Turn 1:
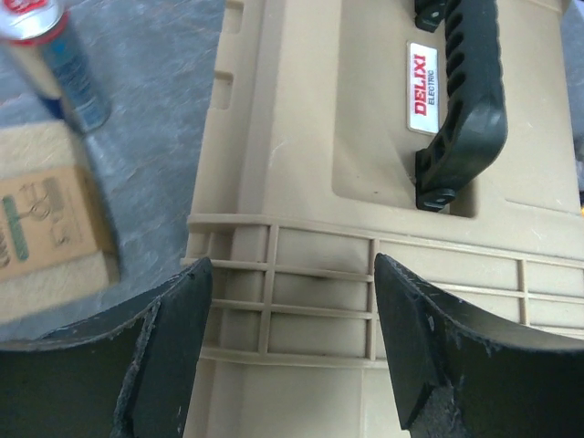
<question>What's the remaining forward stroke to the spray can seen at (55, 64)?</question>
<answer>16.6 cm</answer>
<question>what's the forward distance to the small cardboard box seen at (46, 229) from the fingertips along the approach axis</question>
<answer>9.1 cm</answer>
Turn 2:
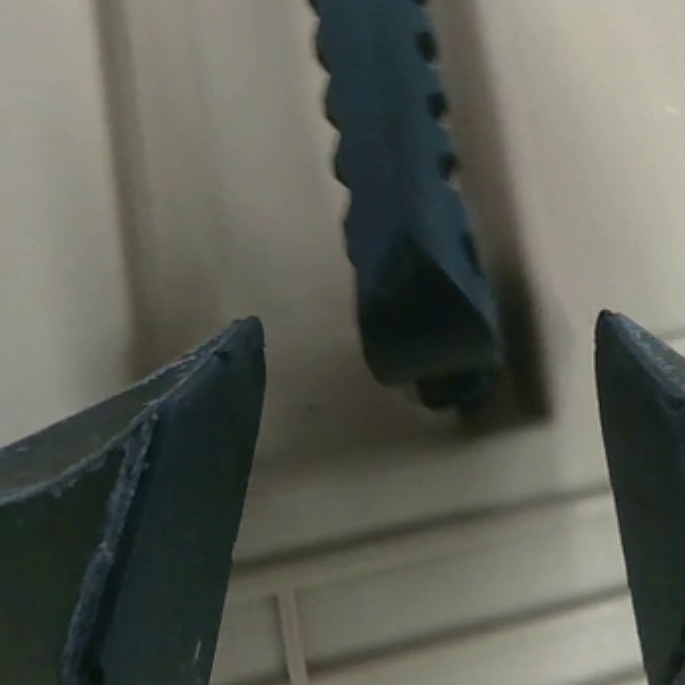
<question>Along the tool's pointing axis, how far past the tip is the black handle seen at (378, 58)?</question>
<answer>1.7 cm</answer>
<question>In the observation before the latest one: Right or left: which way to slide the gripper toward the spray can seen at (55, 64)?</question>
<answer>Left</answer>
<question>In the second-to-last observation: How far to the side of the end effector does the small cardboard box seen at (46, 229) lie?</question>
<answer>Left by 19.2 cm</answer>
